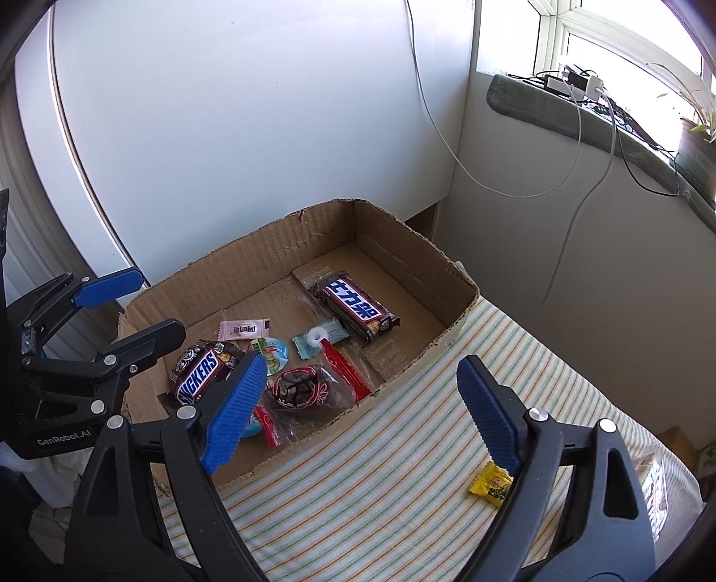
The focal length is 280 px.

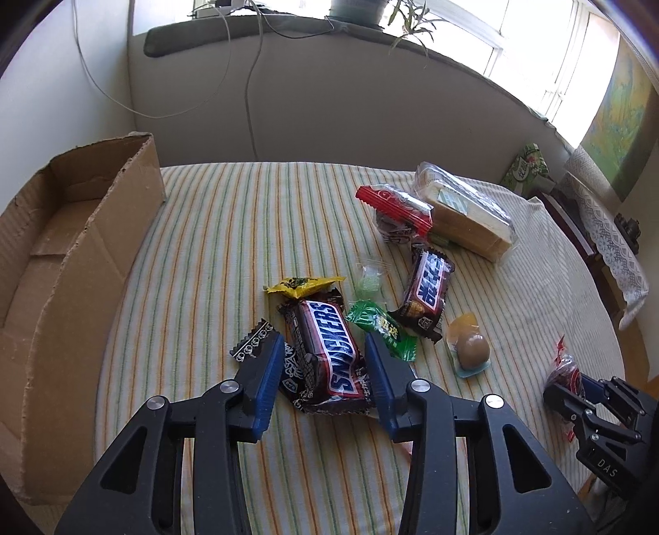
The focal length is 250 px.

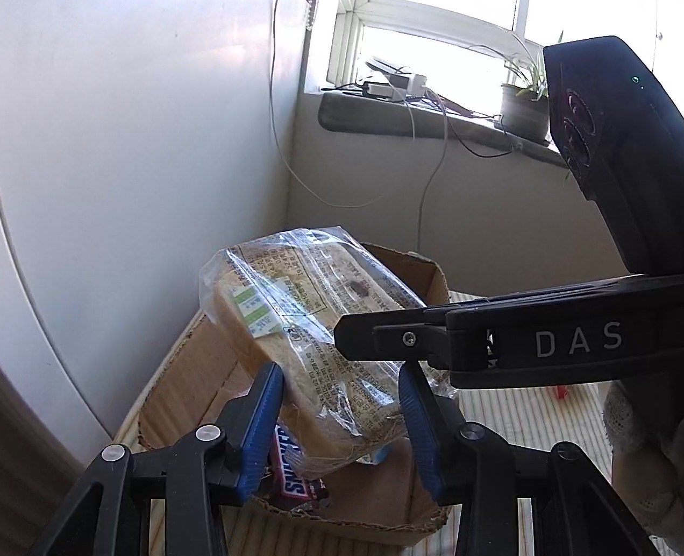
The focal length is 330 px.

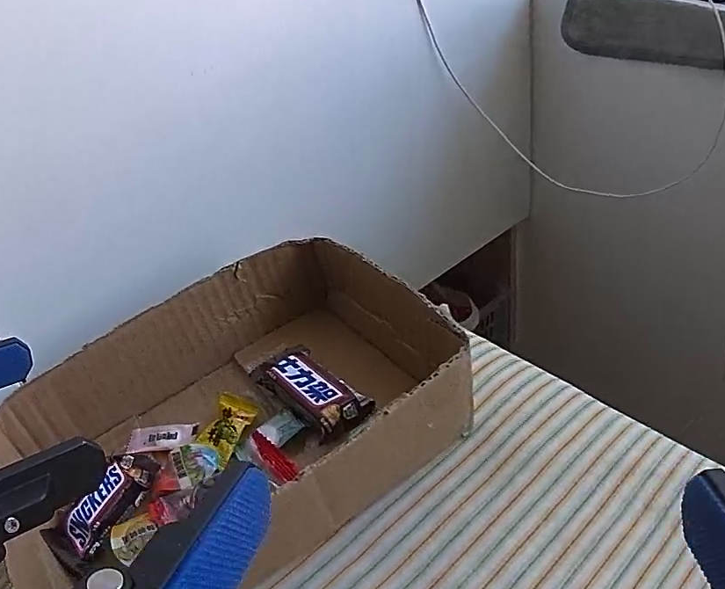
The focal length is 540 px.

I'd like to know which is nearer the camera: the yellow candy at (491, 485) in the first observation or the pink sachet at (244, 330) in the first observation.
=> For the yellow candy at (491, 485) in the first observation versus the pink sachet at (244, 330) in the first observation, closer to the camera is the yellow candy.
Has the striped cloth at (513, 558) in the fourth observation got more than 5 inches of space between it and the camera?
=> Yes.
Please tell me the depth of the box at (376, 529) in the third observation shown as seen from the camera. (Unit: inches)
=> The camera sees the box at (376, 529) in the third observation shown at a depth of 4.5 inches.
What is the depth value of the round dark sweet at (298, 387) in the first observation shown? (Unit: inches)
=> Relative to the camera, the round dark sweet at (298, 387) in the first observation shown sits at a depth of 6.7 inches.
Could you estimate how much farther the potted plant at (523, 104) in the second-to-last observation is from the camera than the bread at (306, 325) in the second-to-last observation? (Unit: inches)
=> From the camera, the potted plant at (523, 104) in the second-to-last observation is more distant than the bread at (306, 325) in the second-to-last observation by 17.6 inches.
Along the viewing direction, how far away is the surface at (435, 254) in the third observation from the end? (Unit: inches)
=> The surface at (435, 254) in the third observation from the end lies at roughly 7.2 inches from the camera.
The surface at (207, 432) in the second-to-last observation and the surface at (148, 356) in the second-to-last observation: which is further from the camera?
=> Seen from the camera, of the surface at (207, 432) in the second-to-last observation and the surface at (148, 356) in the second-to-last observation the further one is the surface at (148, 356) in the second-to-last observation.
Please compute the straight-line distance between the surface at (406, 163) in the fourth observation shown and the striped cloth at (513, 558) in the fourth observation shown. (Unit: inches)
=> In the real scene, the surface at (406, 163) in the fourth observation shown and the striped cloth at (513, 558) in the fourth observation shown are separated by 16.0 inches, point to point.
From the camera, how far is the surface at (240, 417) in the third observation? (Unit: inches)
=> The depth of the surface at (240, 417) in the third observation is 3.3 inches.
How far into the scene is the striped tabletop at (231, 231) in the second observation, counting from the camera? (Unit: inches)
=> The striped tabletop at (231, 231) in the second observation appears at a camera distance of 7.1 inches.
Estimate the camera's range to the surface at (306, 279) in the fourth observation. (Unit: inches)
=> The surface at (306, 279) in the fourth observation lies at roughly 15.2 inches from the camera.
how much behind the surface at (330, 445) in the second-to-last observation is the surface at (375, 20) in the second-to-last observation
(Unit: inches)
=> Subtracting the depth of the surface at (330, 445) in the second-to-last observation from that of the surface at (375, 20) in the second-to-last observation gives 37.3 inches.
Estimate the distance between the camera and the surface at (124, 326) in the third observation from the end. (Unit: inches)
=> The surface at (124, 326) in the third observation from the end is at a depth of 4.7 inches.
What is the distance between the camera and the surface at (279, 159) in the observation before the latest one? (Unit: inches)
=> The estimated depth of the surface at (279, 159) in the observation before the latest one from the camera is 23.1 inches.
